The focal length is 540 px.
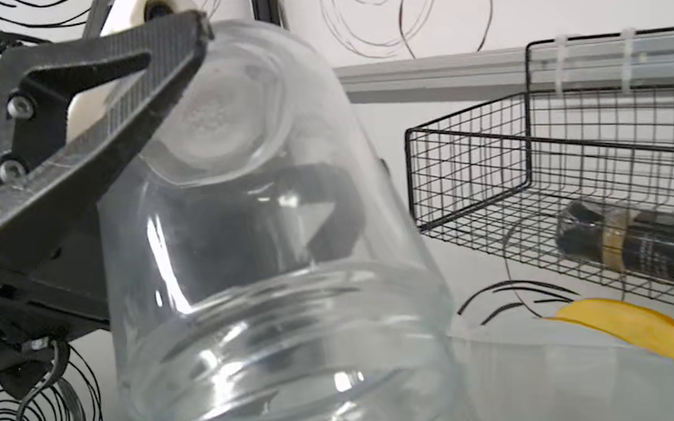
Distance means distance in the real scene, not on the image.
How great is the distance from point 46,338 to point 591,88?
19.05 inches

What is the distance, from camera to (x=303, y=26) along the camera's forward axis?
2.747ft

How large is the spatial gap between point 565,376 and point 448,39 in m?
0.40

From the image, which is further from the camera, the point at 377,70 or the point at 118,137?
the point at 377,70

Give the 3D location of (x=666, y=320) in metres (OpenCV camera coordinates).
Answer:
(0.226, 0.076, 0.480)

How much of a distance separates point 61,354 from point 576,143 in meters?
0.47

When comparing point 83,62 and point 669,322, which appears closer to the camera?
point 83,62

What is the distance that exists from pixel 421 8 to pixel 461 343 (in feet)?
1.37

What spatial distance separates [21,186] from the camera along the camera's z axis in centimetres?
12.8

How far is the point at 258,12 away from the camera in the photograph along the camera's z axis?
85.3 centimetres

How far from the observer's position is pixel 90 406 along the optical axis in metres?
0.77

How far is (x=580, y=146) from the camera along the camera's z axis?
1.851 ft

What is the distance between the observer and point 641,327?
18.73 inches

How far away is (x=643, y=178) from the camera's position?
0.54 meters

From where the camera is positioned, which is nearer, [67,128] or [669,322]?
[67,128]

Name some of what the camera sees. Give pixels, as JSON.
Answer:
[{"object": "clear jar", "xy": [275, 288]}]

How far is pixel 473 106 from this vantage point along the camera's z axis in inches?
26.44

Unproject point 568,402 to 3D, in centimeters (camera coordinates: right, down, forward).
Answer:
(13.0, 10.9, 37.8)
